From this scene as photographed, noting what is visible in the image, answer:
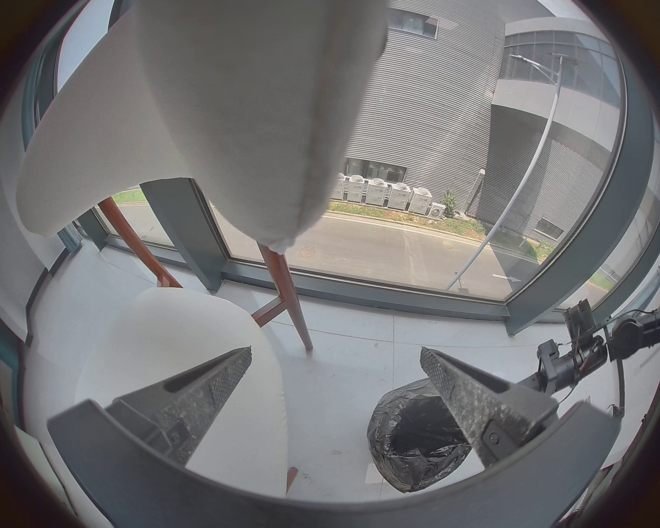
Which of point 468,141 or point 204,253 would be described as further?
point 204,253

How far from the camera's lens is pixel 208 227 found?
60.2cm

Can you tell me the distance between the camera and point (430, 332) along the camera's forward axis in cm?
65.4

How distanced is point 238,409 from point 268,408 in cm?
3.4

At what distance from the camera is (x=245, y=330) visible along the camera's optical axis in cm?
22.1

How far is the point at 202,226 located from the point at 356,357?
0.734 metres

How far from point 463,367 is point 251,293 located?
2.583 feet

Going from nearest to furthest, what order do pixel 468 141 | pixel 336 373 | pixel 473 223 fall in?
pixel 468 141
pixel 473 223
pixel 336 373

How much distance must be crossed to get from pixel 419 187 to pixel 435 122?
167mm

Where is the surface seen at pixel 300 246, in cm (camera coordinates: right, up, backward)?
(-10.9, 6.7, -66.6)

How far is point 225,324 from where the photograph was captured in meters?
0.217

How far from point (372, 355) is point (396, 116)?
0.715 m

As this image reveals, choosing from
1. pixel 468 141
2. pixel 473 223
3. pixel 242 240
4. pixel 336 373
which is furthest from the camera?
pixel 242 240

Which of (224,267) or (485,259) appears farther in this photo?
(224,267)

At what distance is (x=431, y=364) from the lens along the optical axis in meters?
0.073

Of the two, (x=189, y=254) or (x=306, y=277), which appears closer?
(x=189, y=254)

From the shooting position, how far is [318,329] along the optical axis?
0.653 metres

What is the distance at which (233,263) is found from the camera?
2.480 ft

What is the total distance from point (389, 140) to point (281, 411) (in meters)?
0.527

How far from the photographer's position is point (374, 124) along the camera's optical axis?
1.074 feet

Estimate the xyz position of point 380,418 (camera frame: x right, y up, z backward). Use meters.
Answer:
(0.107, -0.329, -0.300)

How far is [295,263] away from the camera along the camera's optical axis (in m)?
0.743

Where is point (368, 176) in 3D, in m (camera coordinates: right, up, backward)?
(0.100, 0.226, -0.426)
